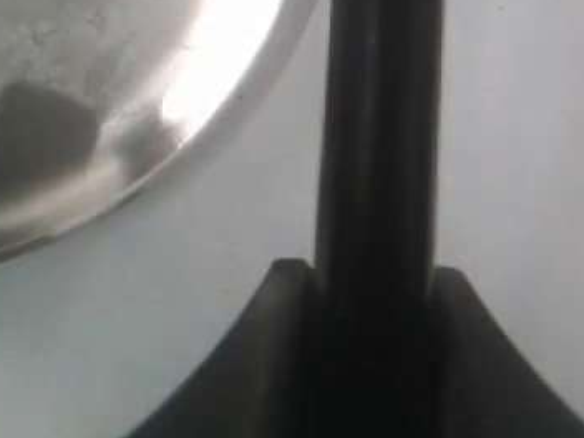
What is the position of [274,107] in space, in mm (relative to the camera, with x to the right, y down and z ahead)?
(-6, -37, 269)

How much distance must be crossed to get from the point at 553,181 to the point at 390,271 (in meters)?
0.192

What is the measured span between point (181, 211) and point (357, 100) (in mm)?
177

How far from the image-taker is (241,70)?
0.837ft

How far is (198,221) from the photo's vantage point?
27.4 cm

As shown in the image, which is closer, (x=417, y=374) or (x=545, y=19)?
(x=417, y=374)

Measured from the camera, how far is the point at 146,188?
267 millimetres

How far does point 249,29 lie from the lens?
25.4 cm

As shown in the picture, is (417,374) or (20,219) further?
(20,219)

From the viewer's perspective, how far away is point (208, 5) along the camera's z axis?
0.834 ft

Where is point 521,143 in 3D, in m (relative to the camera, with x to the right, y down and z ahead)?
(0.079, -0.026, 0.275)

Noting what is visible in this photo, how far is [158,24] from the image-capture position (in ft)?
0.838

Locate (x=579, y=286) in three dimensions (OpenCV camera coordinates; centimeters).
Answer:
(10.1, 2.4, 28.2)

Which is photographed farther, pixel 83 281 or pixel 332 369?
pixel 83 281

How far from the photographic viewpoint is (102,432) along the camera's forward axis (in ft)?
0.927

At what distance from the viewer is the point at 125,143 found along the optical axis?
257mm

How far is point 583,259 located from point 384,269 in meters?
0.200

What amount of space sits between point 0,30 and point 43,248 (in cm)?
6.9

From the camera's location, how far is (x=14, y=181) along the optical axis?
259 mm

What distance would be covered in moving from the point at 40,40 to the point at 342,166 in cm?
18.0
